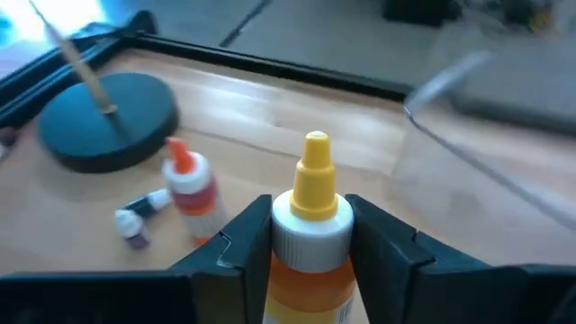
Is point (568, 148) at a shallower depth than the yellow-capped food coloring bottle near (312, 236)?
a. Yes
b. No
b.
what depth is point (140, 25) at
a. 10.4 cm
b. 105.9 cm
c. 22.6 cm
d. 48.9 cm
d.
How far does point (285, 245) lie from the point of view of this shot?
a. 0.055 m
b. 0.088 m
b.
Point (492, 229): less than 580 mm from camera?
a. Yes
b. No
a.
